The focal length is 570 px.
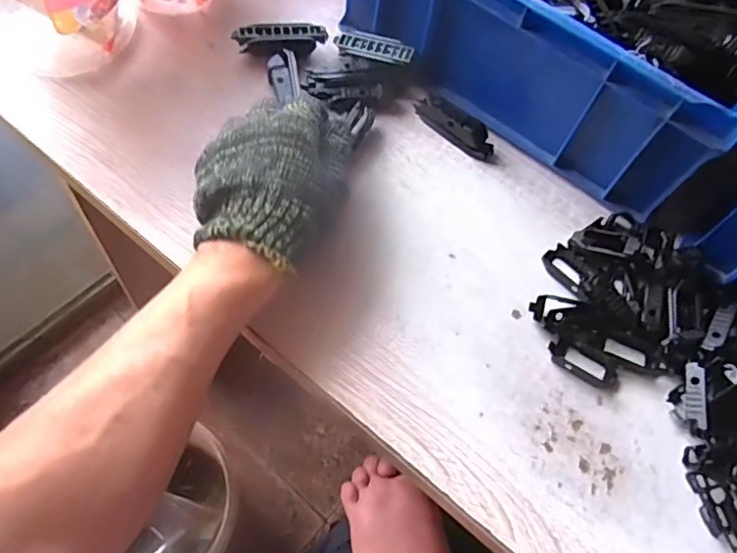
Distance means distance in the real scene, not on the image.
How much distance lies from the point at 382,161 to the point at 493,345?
174 mm

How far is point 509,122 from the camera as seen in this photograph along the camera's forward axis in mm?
487

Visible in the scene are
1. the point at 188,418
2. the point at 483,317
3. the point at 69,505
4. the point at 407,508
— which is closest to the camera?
the point at 69,505

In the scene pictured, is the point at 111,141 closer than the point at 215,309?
No

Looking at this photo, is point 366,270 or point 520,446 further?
point 366,270

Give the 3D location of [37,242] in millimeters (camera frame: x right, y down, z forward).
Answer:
(-626, -65, 1089)

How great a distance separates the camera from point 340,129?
1.379ft

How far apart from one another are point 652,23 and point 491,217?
187mm

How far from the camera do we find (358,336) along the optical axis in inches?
15.85

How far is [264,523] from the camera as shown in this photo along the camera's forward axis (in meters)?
1.056

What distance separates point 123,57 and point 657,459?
51.9 centimetres

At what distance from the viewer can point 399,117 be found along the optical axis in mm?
502

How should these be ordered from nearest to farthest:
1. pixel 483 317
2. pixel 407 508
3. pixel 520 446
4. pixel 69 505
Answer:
pixel 69 505
pixel 520 446
pixel 483 317
pixel 407 508

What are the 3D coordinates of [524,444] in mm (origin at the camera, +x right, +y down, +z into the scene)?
(104, 112, 381)

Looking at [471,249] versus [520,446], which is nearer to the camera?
[520,446]

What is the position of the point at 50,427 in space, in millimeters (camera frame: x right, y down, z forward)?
(-163, 77, 294)

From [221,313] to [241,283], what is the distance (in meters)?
0.022

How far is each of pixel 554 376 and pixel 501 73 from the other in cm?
23.9

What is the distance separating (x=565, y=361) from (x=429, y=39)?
27.9 cm

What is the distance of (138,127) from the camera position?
0.468 m

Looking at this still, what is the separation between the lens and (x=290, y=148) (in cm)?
36.8

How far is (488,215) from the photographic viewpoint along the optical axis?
46.2cm

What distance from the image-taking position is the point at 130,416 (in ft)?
1.012
